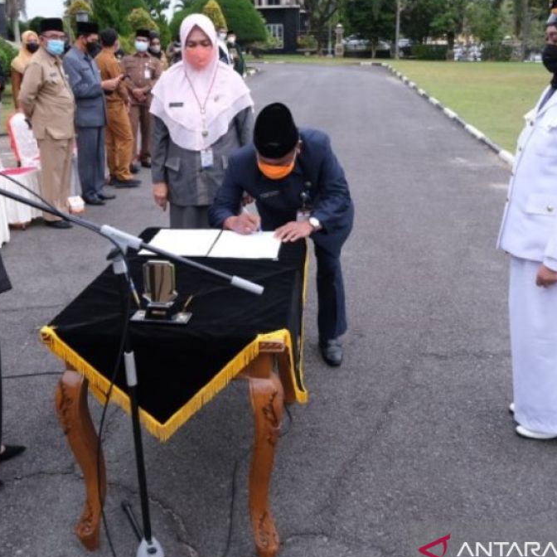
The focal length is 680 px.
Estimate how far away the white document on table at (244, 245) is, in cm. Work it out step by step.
Opposite edges: (213, 245), (280, 246)
Actual size ≈ 32.0 cm
Apparent size = sqrt((280 - 213)^2 + (246 - 245)^2) = 67 px
Depth = focal length * actual size / apparent size = 680 * 32.0 / 67 = 324.8 cm
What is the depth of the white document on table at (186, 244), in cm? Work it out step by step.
Opposite edges: (148, 242), (214, 243)
Actual size ≈ 31.6 cm
Apparent size = sqrt((214 - 148)^2 + (243 - 242)^2) = 66 px
Depth = focal length * actual size / apparent size = 680 * 31.6 / 66 = 325.6 cm
